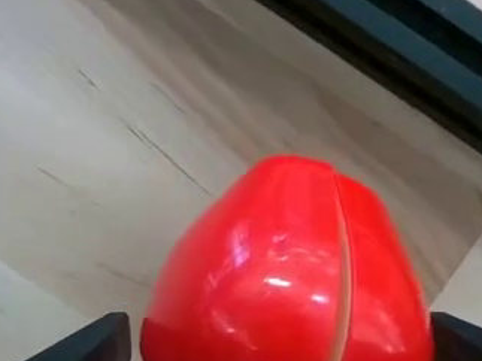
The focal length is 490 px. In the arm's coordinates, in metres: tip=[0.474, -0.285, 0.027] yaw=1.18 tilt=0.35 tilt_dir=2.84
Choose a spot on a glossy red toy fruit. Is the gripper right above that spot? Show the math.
Glossy red toy fruit: pixel (287, 342)
Where the gripper would land: (290, 332)
Error right in the image ≈ -0.002 m
Error up in the image ≈ 0.002 m
Image right, in the arm's axes = (cos(yaw), sin(yaw)) = (cos(1.18), sin(1.18)) = (0.381, 0.925)
Image up, in the arm's axes = (-sin(yaw), cos(yaw)) = (-0.925, 0.381)
Move = error right × image right + error up × image up = -0.002 × (0.381, 0.925) + 0.002 × (-0.925, 0.381) = (-0.003, -0.001) m
Goal = tip + move = (0.474, -0.285) + (-0.003, -0.001) = (0.471, -0.286) m
Distance to move = √((-0.003)² + (-0.001)²) = 0.003 m
Lined up (within 0.02 m)? 0.003 < 0.02, so yes
